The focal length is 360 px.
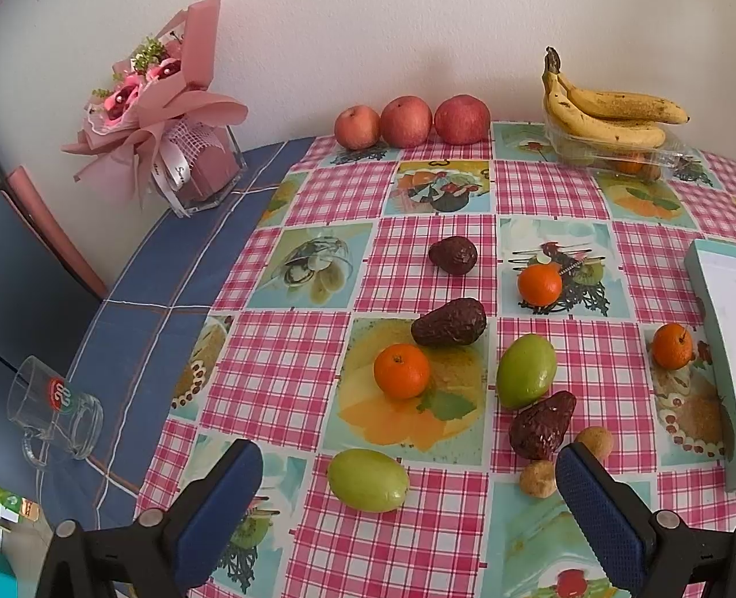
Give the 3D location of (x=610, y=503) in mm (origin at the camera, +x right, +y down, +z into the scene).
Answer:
(58, 48, 60)

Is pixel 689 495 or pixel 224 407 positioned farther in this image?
pixel 224 407

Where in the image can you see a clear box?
[575, 148]

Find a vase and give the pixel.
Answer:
(212, 168)

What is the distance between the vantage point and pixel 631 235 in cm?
28.4

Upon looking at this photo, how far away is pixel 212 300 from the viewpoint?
38.0 centimetres

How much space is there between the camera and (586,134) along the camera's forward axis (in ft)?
1.05

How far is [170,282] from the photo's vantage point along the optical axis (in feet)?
1.43

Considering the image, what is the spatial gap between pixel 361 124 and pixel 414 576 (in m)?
0.53

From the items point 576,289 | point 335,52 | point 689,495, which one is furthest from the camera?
point 335,52

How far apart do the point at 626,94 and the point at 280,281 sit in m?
0.48

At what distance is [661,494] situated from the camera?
148mm

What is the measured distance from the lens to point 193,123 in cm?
40.8

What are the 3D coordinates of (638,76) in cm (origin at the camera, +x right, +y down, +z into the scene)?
(39.0, -36.0, 33.9)

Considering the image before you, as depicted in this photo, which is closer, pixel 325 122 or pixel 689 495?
pixel 689 495

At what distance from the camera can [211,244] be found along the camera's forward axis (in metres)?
0.46

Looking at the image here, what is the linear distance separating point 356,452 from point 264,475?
9.1cm

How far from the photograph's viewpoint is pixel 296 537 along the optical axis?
0.657 ft

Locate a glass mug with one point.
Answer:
(52, 416)

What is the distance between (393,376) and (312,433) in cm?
8.0
